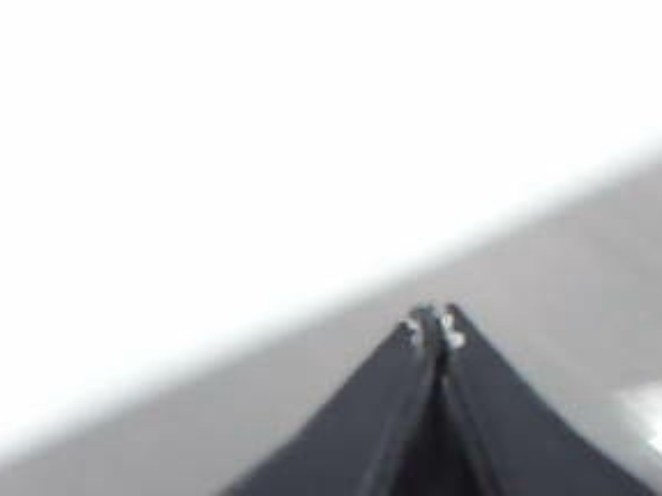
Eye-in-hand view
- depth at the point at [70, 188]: 824 millimeters
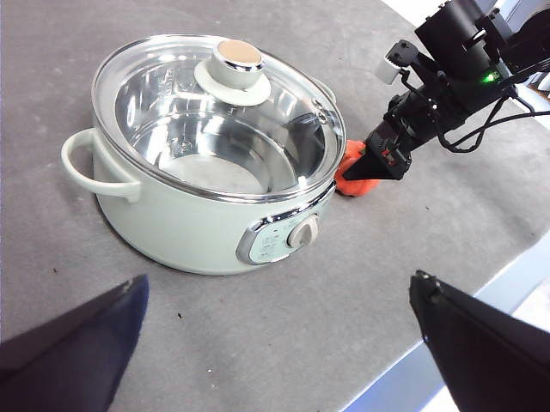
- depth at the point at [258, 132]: 486 millimeters
